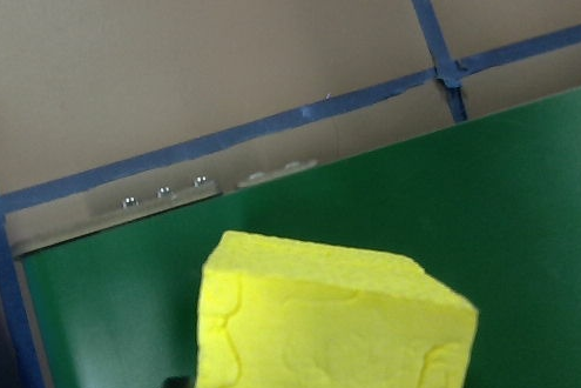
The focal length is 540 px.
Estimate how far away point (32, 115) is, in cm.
27.4
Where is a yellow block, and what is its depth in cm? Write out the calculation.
Position in the image: (335, 348)
Edges: (199, 359), (464, 376)
Size in pixels = sqrt((464 - 199)^2 + (376 - 359)^2) = 266 px
Actual size ≈ 6.2 cm
Depth = focal length * actual size / size in pixels = 540 * 6.2 / 266 = 12.6 cm
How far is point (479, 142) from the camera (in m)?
0.211
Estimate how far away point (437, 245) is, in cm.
20.6
